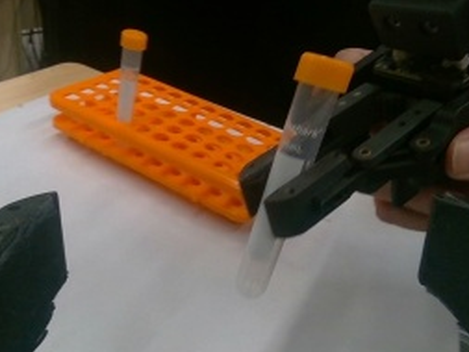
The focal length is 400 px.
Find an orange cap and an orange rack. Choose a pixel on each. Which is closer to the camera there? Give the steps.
Orange cap: pixel (323, 71), depth ~ 14.6 cm
Orange rack: pixel (188, 143), depth ~ 37.1 cm
Compare the depths: 14.6 < 37.1
Closer: orange cap
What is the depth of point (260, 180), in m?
0.183
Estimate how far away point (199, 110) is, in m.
0.434
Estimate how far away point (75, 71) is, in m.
0.629
